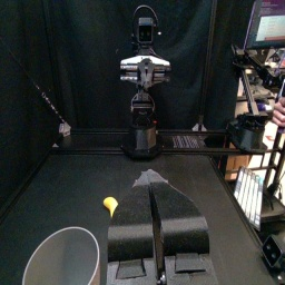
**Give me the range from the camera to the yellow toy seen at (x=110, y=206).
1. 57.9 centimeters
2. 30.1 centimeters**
1

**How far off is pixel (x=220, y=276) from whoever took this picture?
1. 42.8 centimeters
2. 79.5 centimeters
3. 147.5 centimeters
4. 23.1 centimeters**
1

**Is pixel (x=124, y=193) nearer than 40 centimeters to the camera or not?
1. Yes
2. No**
2

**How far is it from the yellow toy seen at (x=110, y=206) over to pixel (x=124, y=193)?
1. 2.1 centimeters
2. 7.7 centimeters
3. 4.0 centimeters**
2

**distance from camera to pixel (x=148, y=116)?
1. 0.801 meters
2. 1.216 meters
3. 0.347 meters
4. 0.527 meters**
1

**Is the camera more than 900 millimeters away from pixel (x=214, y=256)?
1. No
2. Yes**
1

